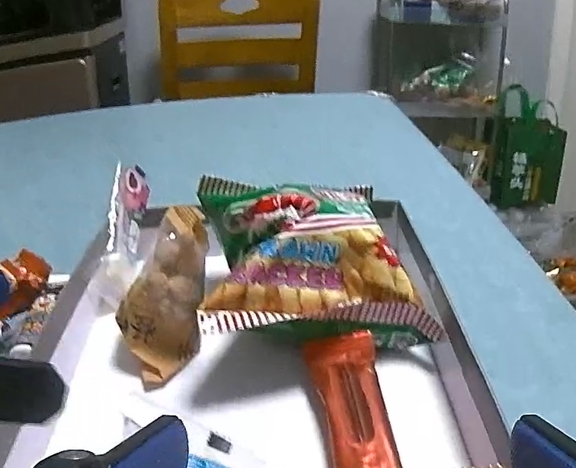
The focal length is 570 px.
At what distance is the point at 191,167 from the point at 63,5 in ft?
3.49

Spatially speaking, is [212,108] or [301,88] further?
[301,88]

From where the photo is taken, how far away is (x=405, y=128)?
620 mm

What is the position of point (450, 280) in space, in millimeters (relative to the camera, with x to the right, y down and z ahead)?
(98, 27, 334)

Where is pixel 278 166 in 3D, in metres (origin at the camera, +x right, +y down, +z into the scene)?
(-0.009, -0.062, 0.520)

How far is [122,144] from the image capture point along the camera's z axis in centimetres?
61.1

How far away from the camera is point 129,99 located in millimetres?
1575

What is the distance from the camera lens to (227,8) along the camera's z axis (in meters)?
1.40

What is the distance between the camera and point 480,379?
0.20m

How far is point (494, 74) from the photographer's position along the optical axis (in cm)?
143.8

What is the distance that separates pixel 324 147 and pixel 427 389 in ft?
1.19

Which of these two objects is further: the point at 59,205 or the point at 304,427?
the point at 59,205

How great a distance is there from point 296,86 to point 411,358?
1.24 m

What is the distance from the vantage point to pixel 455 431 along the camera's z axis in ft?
0.70

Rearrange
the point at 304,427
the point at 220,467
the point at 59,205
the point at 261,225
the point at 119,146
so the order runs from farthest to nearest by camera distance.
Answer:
the point at 119,146 > the point at 59,205 > the point at 261,225 > the point at 304,427 > the point at 220,467

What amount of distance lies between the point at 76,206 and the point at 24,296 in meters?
0.16

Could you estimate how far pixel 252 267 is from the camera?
0.24 m

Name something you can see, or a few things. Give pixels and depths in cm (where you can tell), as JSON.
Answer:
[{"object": "shelf cart", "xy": [443, 55], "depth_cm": 145.9}, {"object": "prawn cracker bag", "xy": [317, 264], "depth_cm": 25.1}, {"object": "nut bag", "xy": [164, 299], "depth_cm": 25.4}, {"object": "metal tray", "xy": [458, 322]}, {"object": "red bar", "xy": [359, 413], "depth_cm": 20.7}]
